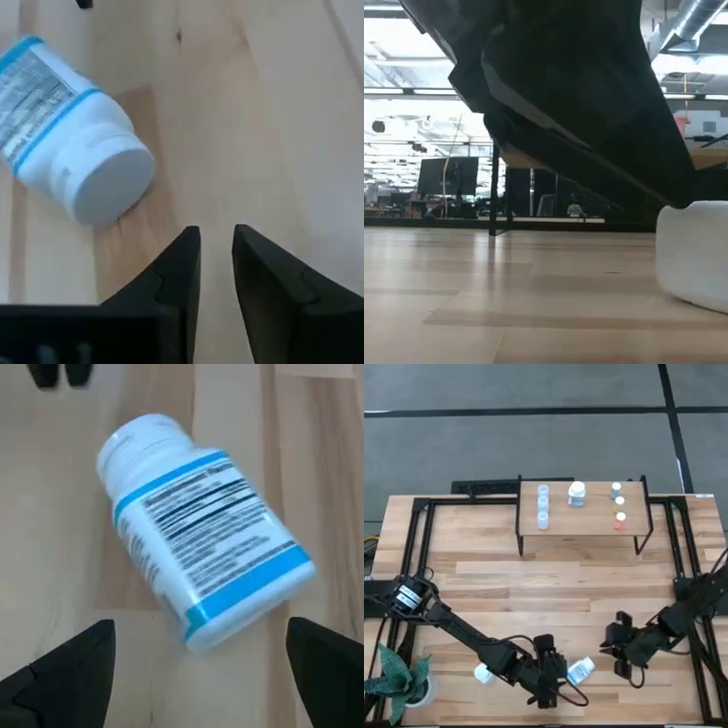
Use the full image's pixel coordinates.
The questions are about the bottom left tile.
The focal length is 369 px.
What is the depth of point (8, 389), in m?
0.196
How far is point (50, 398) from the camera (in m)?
0.193
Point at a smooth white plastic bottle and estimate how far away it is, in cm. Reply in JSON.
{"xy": [197, 534], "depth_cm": 11.7}
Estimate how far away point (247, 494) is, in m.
0.124
